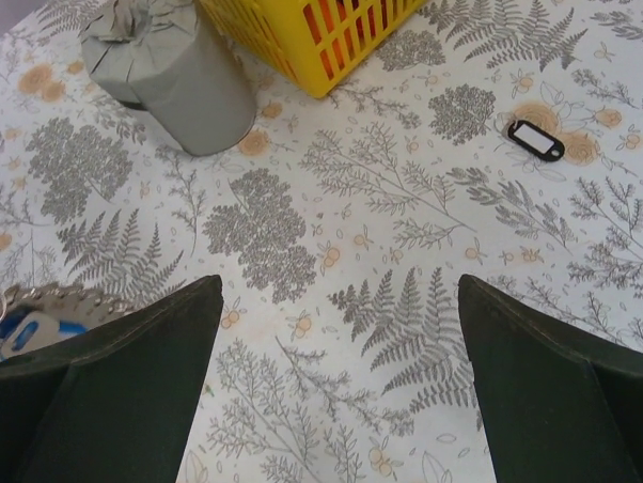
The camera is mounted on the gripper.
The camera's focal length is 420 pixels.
<question>Say the depth of the small black-rimmed tag at [537, 141].</question>
<answer>Roughly 13.4 in from the viewpoint.</answer>
<question>Is the small black-rimmed tag at [537, 141] right of the gripper or left of it?</question>
<answer>From what I can see, right.</answer>
